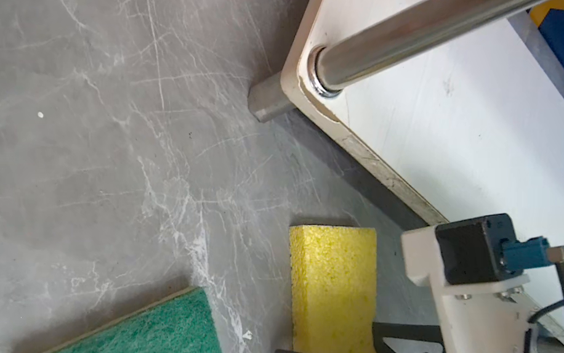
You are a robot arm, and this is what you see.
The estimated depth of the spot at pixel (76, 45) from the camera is 22.9 centimetres.
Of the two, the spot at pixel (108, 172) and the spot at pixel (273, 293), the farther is the spot at pixel (273, 293).
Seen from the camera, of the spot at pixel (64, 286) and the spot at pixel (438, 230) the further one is the spot at pixel (438, 230).
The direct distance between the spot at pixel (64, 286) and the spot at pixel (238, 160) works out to 14.3 centimetres.
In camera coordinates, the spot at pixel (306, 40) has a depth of 26.3 centimetres.
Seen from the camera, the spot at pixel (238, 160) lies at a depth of 29.6 centimetres.
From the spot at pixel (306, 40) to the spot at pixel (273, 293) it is 15.8 centimetres.
